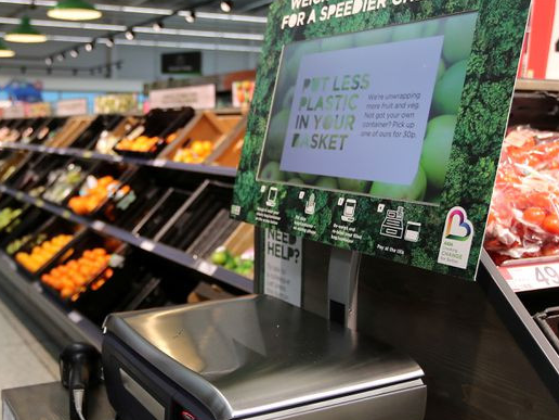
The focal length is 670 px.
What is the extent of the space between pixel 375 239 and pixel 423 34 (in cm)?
33

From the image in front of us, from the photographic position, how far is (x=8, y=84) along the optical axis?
19735 millimetres

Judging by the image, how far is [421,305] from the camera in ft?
4.21

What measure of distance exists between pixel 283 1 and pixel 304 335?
2.32 feet

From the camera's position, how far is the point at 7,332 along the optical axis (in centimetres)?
471

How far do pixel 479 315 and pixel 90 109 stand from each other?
612cm

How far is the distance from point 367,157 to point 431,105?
140 mm

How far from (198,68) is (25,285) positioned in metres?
13.6

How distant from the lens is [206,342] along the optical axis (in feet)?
3.75

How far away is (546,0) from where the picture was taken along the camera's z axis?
212cm

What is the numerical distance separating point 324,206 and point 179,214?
106 inches

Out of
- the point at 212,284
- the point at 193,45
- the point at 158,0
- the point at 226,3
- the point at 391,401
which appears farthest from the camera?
the point at 193,45

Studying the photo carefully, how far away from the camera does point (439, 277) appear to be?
124 centimetres

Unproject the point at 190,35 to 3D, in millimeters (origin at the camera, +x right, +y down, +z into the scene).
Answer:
(-3171, -6124, 23613)

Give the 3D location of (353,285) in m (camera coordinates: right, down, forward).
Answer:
(0.14, 0.15, 1.33)

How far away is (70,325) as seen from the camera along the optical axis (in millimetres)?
3873

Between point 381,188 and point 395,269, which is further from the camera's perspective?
point 395,269

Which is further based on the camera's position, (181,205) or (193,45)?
(193,45)

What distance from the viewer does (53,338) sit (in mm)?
4542

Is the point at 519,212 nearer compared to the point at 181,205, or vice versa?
the point at 519,212

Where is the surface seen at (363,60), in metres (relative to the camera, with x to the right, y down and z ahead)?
(0.14, -0.26, 1.21)

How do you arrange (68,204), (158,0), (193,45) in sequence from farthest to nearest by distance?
1. (193,45)
2. (158,0)
3. (68,204)

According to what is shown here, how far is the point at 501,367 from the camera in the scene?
1.12 m
